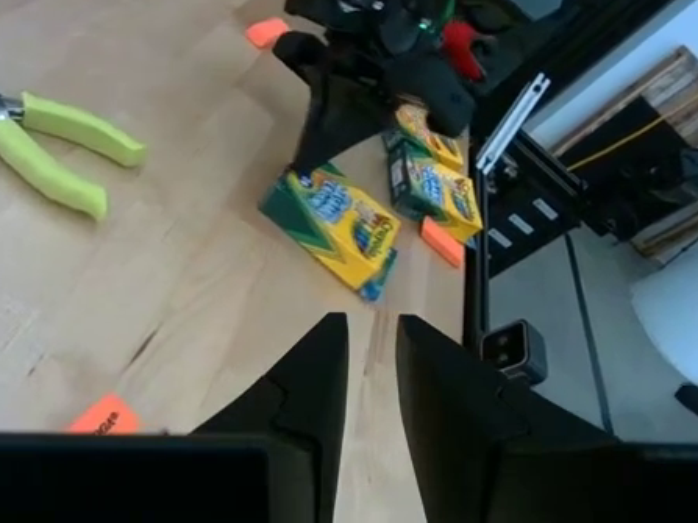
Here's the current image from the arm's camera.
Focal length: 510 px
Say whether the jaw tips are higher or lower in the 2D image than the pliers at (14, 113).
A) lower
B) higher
A) lower
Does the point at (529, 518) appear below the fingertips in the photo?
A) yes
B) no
A) yes
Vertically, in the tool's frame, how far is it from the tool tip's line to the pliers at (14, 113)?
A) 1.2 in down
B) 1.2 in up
B) 1.2 in up
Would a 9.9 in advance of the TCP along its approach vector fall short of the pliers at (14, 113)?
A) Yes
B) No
B) No
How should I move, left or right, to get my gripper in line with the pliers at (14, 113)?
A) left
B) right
A) left
